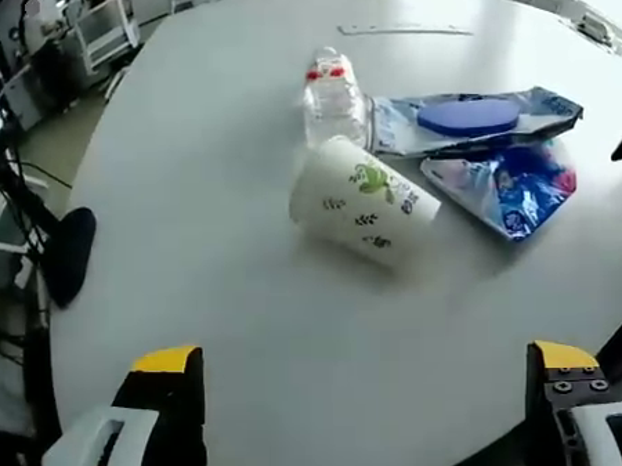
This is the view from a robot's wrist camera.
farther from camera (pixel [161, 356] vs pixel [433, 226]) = pixel [433, 226]
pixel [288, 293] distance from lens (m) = 0.20
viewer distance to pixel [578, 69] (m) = 0.41
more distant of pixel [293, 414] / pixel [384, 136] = pixel [384, 136]
